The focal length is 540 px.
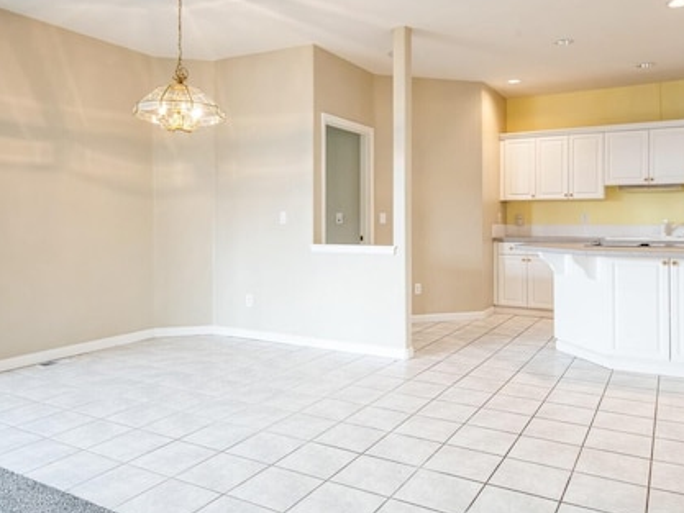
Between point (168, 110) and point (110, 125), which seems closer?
point (168, 110)

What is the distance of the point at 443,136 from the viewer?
608 cm

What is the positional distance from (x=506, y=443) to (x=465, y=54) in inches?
147

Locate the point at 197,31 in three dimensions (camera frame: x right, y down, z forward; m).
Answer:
(-1.24, -1.94, 4.57)

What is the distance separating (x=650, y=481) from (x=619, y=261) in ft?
6.49

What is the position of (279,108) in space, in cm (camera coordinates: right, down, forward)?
(-59, -141, 507)

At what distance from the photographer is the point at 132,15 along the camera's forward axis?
4.23m

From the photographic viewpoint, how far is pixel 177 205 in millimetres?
5409

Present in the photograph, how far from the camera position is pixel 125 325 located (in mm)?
5222

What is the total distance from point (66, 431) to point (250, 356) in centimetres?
174

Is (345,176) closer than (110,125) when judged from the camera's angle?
No

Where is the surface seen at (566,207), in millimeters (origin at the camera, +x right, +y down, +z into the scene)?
(2870, -633, 6707)

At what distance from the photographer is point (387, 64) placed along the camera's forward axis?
5512mm

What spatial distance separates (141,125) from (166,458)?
3580mm

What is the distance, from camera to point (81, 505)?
2291mm

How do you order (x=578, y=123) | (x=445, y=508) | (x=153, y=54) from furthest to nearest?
(x=578, y=123)
(x=153, y=54)
(x=445, y=508)

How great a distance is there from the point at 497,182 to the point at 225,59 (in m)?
3.57

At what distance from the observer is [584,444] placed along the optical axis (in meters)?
2.77

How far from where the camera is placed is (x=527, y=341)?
507 centimetres

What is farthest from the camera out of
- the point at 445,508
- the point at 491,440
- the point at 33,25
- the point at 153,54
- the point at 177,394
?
the point at 153,54

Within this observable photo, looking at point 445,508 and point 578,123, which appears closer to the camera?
point 445,508

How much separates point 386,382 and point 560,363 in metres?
1.50

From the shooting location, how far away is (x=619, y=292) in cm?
397
